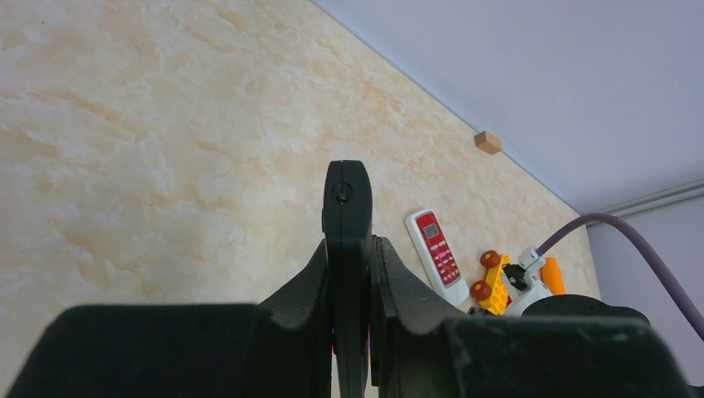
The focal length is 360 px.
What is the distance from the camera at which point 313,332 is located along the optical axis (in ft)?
0.242

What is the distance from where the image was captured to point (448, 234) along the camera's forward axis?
0.536 m

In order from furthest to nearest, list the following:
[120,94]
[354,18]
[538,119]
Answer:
[538,119] > [354,18] > [120,94]

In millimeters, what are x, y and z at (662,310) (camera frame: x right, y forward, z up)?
(634, 737, -232)

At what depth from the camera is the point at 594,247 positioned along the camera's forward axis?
904mm

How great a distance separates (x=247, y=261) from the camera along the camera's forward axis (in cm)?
33.5

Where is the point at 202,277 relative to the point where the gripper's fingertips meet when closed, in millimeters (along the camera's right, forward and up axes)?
(-133, 157, -48)

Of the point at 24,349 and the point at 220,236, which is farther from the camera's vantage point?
the point at 220,236

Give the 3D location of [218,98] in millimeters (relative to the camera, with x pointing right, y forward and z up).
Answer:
(-147, 378, 107)

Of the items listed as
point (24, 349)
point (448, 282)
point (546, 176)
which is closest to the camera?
point (24, 349)

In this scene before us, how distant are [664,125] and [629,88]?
0.132 meters

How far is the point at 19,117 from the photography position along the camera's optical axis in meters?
0.267

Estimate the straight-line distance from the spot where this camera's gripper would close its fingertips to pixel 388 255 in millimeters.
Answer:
20

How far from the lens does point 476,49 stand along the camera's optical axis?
1.934 feet

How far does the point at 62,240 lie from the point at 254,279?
0.147 metres

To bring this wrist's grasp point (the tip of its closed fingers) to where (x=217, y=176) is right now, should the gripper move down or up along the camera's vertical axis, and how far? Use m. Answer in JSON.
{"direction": "up", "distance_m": 0.041}

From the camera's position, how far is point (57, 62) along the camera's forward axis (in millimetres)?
296

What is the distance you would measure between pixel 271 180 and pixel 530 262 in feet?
0.904

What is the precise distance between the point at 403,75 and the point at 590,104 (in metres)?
0.348

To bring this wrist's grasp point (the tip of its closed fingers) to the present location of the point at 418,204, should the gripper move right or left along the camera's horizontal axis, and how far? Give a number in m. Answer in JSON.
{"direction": "right", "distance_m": 0.088}

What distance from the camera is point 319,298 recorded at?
9.1cm

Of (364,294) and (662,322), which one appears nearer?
(364,294)

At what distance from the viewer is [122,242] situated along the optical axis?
0.279 m

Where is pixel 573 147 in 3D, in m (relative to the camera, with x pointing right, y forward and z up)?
(0.449, 0.743, 0.108)

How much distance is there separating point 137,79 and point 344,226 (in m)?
0.331

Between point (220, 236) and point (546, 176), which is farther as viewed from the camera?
point (546, 176)

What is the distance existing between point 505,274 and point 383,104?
1.036 ft
